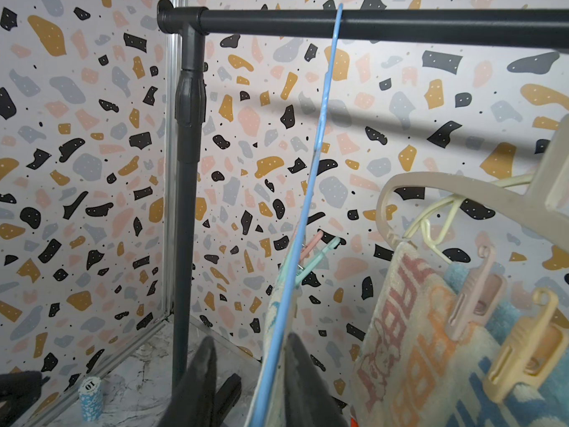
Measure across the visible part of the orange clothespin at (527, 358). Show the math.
Actual span ~ 6.1 cm
Edges: (502, 401), (553, 314)
Apparent span = sqrt((553 - 502)**2 + (401 - 314)**2) = 101 px
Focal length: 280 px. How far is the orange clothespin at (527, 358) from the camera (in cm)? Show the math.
Depth = focal length * actual span / apparent span = 280 * 6.1 / 101 = 16.9 cm
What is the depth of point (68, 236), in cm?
57.7
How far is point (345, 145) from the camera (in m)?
0.531
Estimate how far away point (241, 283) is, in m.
0.734
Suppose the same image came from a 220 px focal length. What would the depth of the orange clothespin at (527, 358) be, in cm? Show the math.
Depth = focal length * actual span / apparent span = 220 * 6.1 / 101 = 13.3 cm
